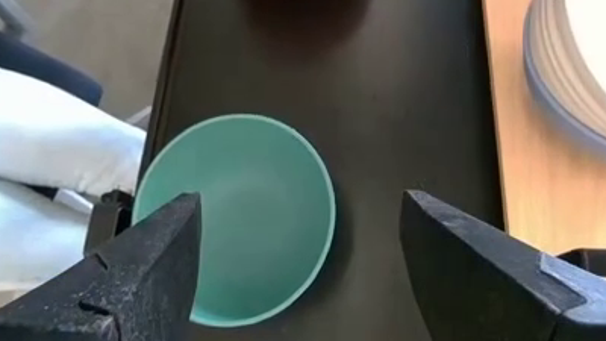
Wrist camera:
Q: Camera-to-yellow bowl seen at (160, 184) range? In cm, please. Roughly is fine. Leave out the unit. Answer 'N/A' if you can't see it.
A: N/A
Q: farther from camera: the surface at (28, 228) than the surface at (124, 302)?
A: Yes
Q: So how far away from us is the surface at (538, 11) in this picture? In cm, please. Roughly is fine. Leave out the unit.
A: 29
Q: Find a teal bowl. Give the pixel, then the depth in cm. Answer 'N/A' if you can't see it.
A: (238, 220), 40 centimetres
